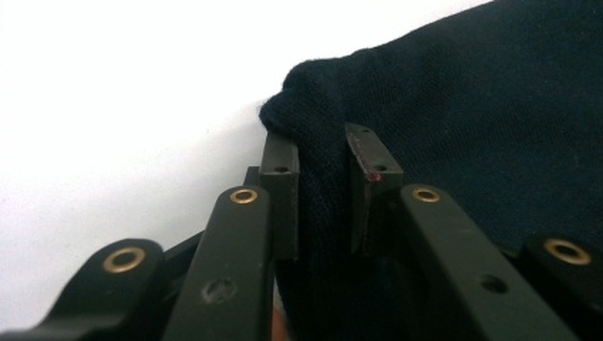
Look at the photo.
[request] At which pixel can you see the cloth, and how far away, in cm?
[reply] <323, 152>, 9cm
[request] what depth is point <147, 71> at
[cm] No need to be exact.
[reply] 13
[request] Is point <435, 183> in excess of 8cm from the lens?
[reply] yes
